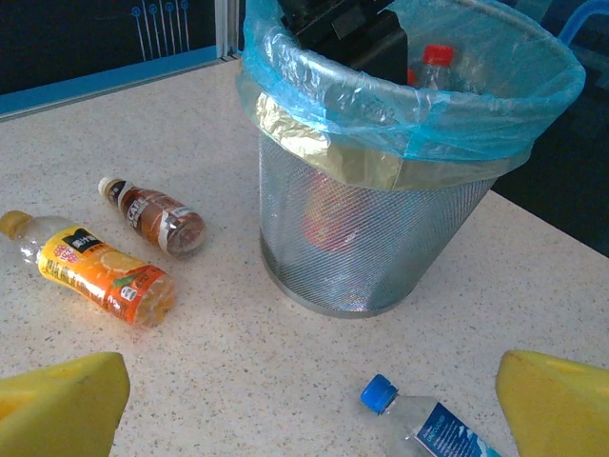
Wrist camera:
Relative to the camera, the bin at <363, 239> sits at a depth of 315 mm.
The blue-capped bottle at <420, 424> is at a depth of 306 mm.
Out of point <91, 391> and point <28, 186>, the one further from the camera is point <28, 186>.
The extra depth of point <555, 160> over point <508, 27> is 208 mm.
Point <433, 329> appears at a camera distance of 435 mm.
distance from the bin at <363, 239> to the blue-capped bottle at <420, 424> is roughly 160 mm
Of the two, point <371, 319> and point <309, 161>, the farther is point <371, 319>.
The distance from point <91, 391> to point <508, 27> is 424 mm.
